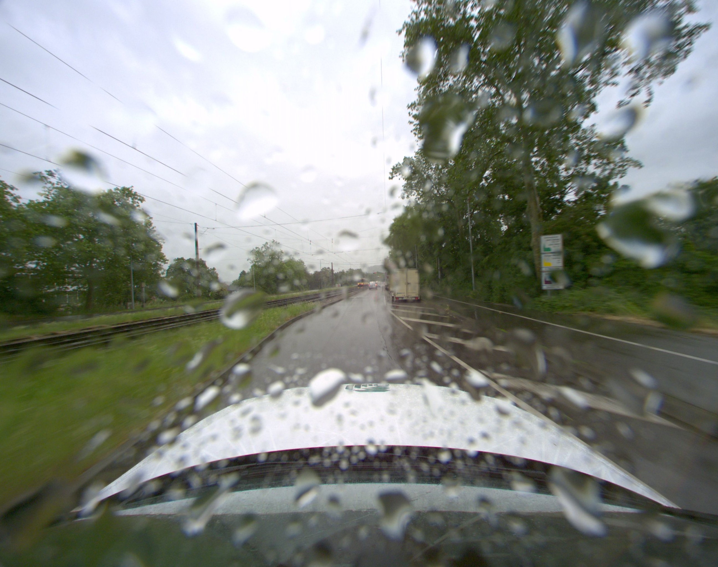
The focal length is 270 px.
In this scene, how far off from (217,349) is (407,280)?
1644 cm

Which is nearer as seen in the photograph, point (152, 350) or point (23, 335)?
point (152, 350)

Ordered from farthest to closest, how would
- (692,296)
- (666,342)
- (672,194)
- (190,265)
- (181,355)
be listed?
(190,265) > (672,194) > (692,296) > (666,342) > (181,355)

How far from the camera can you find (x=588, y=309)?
917 centimetres

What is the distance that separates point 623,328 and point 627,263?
239 centimetres

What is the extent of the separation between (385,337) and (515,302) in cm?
877

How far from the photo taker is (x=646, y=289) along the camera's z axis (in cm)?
961

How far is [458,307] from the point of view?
1340cm

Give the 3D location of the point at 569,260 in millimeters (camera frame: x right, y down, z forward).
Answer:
(8484, -885, 11095)

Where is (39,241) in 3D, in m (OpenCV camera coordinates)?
(-25.18, -3.11, 20.82)

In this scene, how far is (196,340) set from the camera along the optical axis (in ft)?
17.3

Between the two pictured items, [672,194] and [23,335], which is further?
[672,194]

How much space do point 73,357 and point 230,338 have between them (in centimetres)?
224

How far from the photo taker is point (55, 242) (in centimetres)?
2132

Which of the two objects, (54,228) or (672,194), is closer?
(54,228)

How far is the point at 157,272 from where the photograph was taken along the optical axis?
32.1m

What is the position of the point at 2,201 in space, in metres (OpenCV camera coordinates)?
(-24.64, -5.42, 18.29)

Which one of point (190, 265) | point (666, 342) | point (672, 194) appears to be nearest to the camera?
point (666, 342)

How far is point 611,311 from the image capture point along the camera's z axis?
28.0 feet

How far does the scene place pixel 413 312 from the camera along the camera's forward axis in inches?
804

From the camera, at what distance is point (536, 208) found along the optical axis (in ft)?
42.4

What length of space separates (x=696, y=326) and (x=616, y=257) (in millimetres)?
5268

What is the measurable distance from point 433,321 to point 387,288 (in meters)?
41.8
